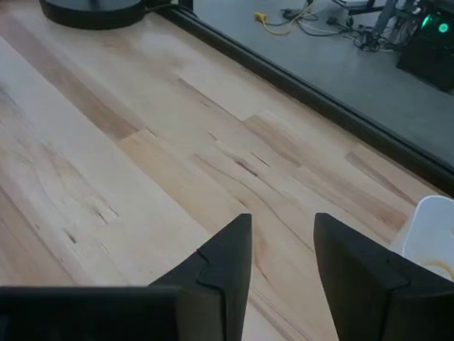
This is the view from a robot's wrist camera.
Input: With 20 centimetres more along my pointing direction, would I still be short of the white bin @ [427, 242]?
Output: no
Input: Which side of the fingers is the white bin on, and how far over? Give it in centimetres. Round it. Spell it out.
Output: thirteen centimetres to the right
